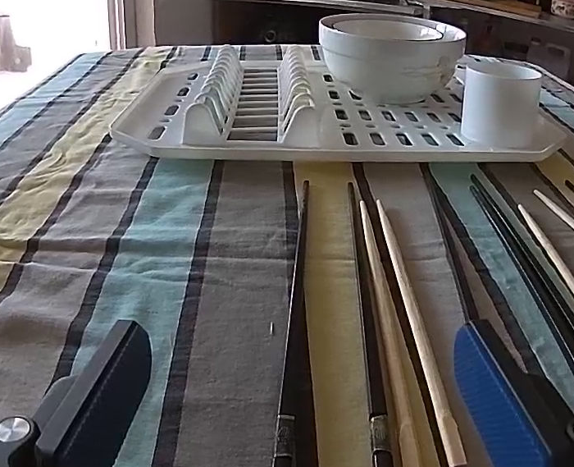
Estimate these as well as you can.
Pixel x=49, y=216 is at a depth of 11.9 in.
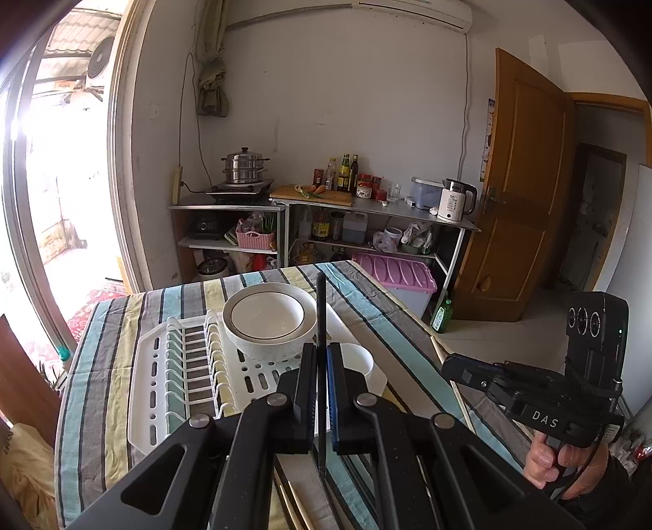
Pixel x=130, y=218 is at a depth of 39.8 in.
